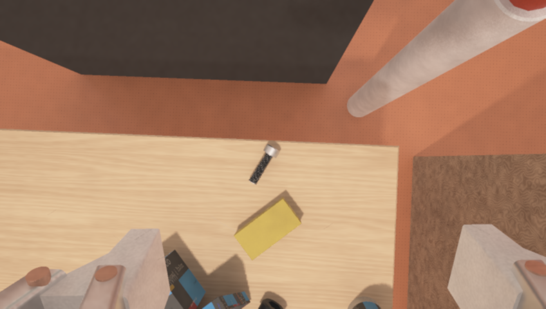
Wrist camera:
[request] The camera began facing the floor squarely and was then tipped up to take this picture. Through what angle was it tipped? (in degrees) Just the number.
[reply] 2
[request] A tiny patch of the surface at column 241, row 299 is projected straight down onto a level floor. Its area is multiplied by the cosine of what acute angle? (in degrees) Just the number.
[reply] 90
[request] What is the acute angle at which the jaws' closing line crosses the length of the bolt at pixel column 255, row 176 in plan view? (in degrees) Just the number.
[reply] 58
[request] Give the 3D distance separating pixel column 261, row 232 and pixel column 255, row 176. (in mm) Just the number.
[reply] 66
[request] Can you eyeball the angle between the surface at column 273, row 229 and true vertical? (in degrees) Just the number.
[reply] 90
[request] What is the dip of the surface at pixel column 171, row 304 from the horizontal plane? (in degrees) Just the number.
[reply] 0
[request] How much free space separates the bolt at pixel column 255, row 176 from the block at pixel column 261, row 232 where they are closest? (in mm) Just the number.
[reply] 31
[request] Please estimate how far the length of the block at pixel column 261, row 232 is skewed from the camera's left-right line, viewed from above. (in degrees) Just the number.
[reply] 37
